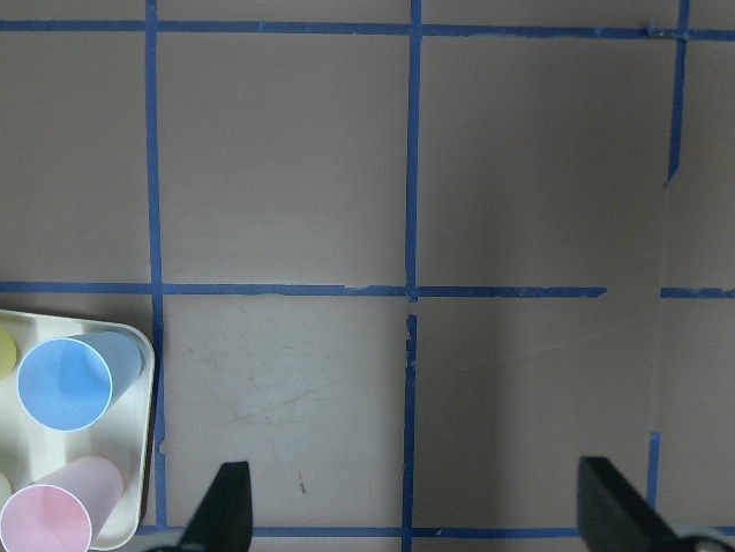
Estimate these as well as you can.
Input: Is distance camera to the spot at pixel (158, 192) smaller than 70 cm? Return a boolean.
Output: true
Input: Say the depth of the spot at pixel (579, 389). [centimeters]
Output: Somewhere near 51.5 cm.
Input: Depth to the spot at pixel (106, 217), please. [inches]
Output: Around 19.6 in.
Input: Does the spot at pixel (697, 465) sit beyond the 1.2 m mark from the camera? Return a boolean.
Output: false
